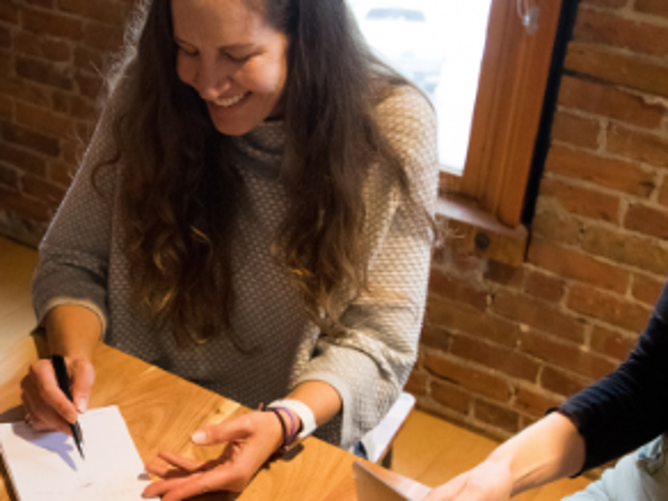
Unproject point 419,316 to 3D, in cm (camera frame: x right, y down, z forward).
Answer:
(12, 10, 174)

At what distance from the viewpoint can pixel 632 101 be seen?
240 centimetres

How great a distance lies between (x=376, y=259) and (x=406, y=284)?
0.06 meters

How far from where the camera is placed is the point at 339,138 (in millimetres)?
1637

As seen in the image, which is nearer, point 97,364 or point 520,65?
point 97,364

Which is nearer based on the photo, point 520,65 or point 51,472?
point 51,472

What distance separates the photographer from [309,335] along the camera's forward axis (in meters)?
1.71

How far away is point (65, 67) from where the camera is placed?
3.15m

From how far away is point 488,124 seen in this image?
2.62 metres

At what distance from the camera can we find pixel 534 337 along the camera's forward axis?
8.87ft

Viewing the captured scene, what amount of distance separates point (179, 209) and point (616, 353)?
1.25 m

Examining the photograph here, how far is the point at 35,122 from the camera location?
3293 mm

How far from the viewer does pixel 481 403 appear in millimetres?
2848

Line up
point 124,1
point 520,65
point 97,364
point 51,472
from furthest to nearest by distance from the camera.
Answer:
1. point 124,1
2. point 520,65
3. point 97,364
4. point 51,472

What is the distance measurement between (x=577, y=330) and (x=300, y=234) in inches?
44.7

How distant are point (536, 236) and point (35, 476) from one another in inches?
61.2

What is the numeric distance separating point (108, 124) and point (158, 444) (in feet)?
1.84

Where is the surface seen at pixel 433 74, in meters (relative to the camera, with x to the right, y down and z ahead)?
(0.23, -0.42, 2.82)

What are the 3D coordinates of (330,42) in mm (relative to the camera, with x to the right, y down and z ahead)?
(-8, -293, 1624)

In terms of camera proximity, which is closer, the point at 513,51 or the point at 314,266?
the point at 314,266

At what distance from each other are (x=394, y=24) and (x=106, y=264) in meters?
1.30

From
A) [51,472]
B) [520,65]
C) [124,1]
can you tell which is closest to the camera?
[51,472]

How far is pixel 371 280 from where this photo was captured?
1.70 meters
